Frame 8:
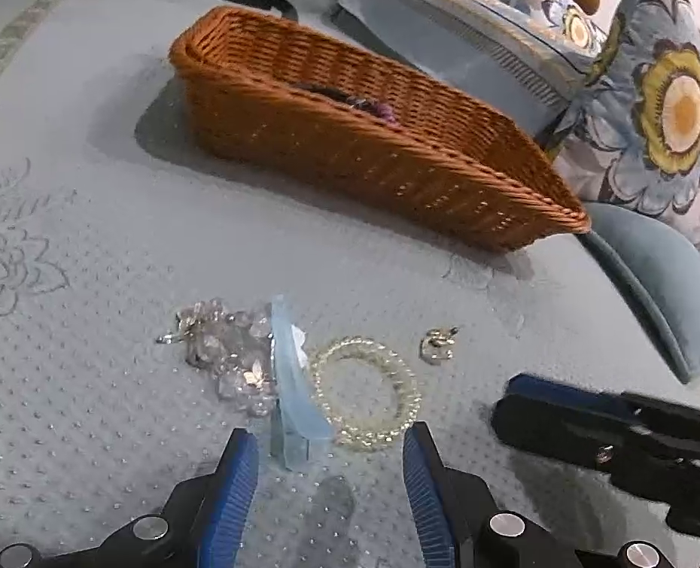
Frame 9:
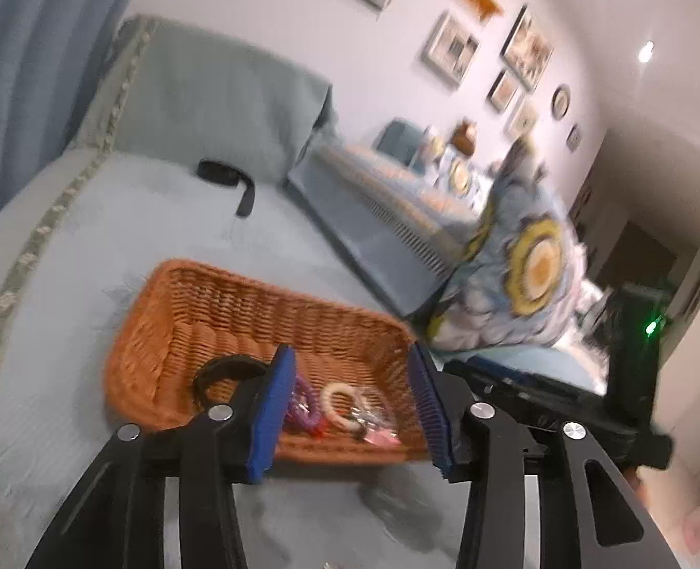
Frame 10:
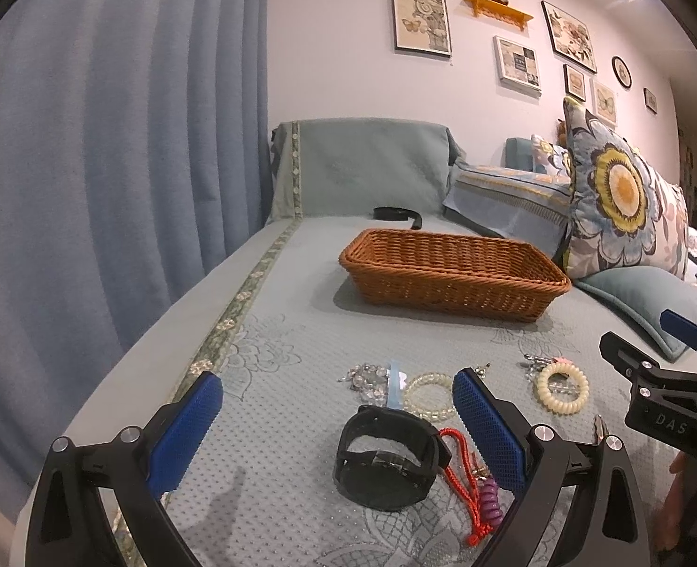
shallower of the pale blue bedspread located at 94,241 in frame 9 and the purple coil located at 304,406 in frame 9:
The purple coil.
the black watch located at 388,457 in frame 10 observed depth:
12 centimetres.
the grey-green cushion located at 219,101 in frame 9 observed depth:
81 centimetres.
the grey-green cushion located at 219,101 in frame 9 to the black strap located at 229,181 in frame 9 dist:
28 centimetres.
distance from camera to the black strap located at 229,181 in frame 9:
84 centimetres.
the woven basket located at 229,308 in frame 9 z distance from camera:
32 centimetres.
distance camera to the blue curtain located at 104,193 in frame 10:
31 centimetres.
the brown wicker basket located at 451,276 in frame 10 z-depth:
29 centimetres.
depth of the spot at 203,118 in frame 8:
24 centimetres.
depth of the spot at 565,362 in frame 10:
21 centimetres.
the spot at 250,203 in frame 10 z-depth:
106 centimetres.
